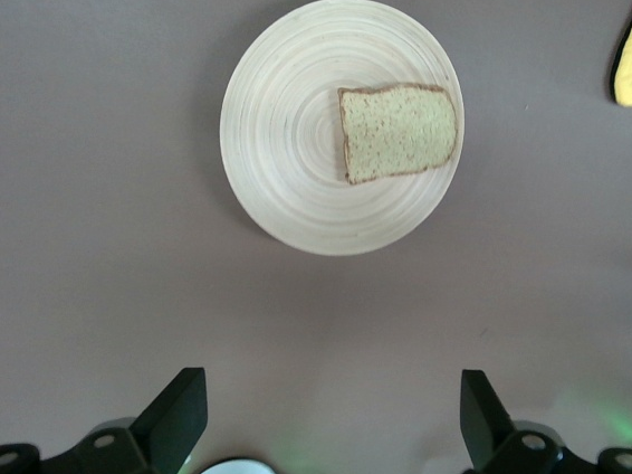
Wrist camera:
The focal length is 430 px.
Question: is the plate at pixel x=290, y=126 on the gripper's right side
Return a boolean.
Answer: False

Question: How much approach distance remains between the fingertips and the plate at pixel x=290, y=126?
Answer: 37.3 centimetres

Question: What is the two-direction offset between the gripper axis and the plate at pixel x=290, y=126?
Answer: 7.5 centimetres to the left, 15.7 centimetres up

